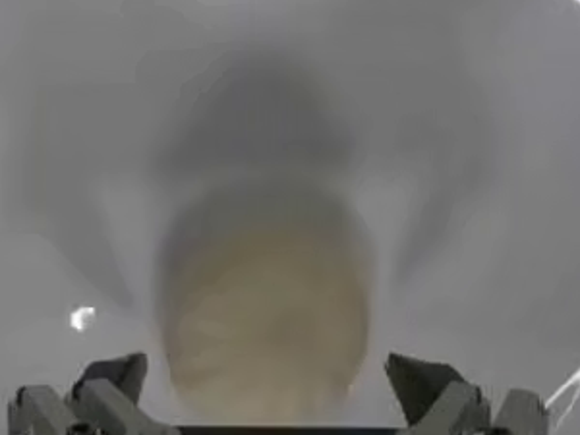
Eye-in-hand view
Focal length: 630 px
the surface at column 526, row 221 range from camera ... 270 mm
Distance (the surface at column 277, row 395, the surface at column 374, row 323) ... 51 mm
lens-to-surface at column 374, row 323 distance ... 266 mm
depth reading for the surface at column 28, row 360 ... 237 mm
